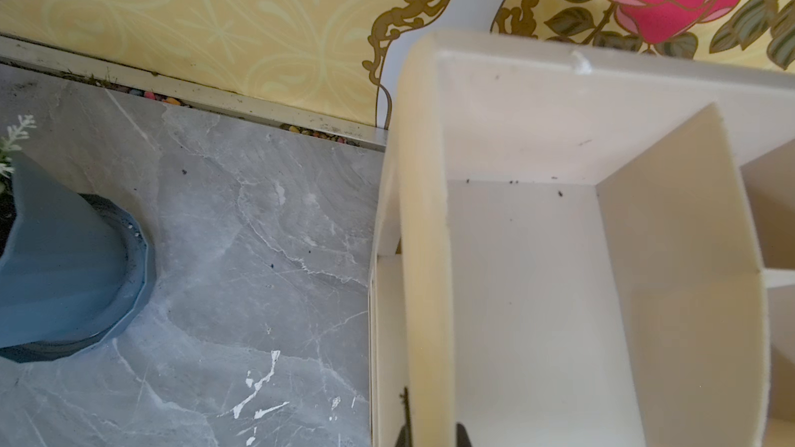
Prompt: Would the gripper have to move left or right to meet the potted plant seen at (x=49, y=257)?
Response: Left.

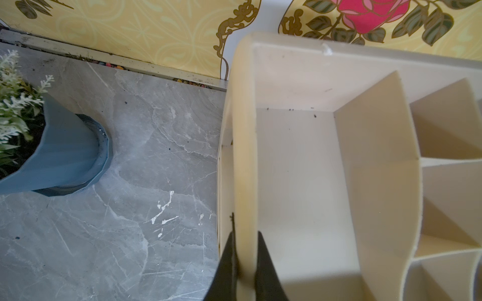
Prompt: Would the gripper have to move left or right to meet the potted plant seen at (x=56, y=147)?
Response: Left.

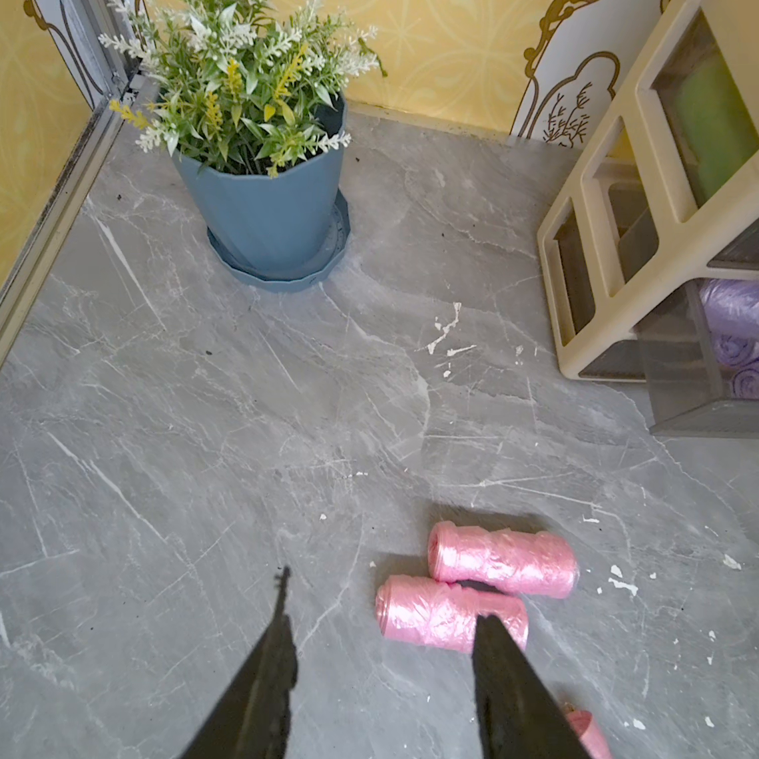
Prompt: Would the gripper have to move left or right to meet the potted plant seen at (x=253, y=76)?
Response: Left.

